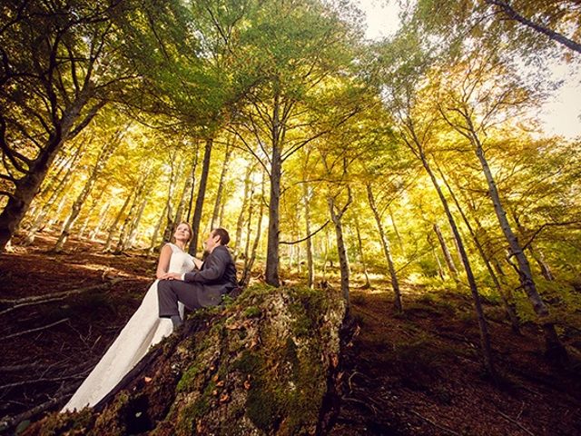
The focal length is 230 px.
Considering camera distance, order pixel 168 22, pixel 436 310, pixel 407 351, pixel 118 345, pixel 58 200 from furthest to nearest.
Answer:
pixel 58 200 → pixel 436 310 → pixel 407 351 → pixel 168 22 → pixel 118 345

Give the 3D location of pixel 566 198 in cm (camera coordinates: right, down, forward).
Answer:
(879, -62, 731)

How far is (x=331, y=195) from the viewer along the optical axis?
32.9 feet

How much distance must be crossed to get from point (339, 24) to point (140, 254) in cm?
1641

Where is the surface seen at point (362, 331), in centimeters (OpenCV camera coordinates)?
(242, 379, 771)

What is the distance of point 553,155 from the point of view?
7875 millimetres

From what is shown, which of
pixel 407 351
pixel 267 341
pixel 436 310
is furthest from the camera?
pixel 436 310

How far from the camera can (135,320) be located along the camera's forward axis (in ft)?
9.12

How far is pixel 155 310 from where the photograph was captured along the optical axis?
2.81 meters

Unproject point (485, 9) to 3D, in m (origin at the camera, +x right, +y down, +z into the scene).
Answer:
(5.24, -5.60, 6.18)

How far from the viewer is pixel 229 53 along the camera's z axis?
6.75 metres

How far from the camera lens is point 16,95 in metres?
4.23

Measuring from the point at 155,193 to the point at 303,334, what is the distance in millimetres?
21304

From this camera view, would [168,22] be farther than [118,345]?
Yes

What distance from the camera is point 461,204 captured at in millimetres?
13727

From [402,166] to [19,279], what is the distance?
12.1 m

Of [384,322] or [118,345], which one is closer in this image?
[118,345]

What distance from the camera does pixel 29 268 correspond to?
23.7ft

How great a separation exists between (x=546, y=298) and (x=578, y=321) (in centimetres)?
362

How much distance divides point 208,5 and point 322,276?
16.7 m

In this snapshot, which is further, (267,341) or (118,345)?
(118,345)

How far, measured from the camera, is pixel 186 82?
4.75 meters

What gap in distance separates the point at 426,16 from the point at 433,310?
1153 centimetres
